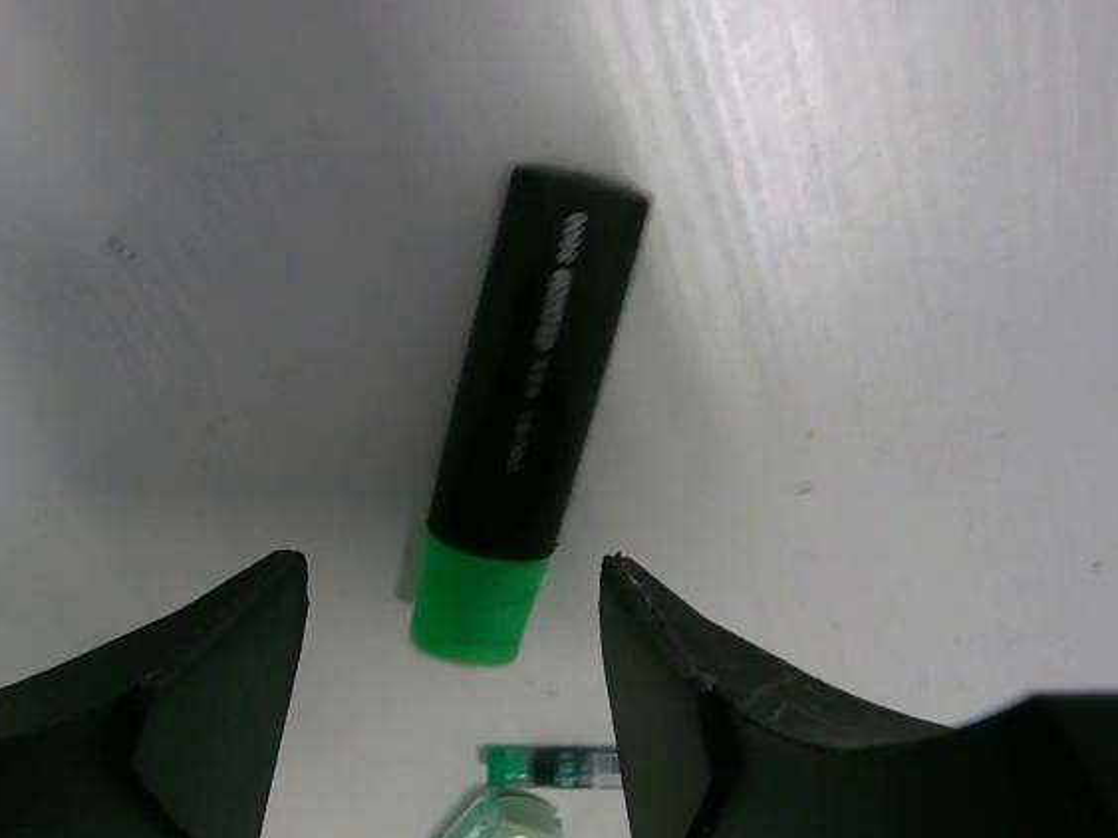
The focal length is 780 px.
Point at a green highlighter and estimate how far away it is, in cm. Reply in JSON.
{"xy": [568, 231], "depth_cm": 12.9}
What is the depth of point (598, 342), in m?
0.141
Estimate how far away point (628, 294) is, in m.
0.144
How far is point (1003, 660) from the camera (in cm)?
19.4
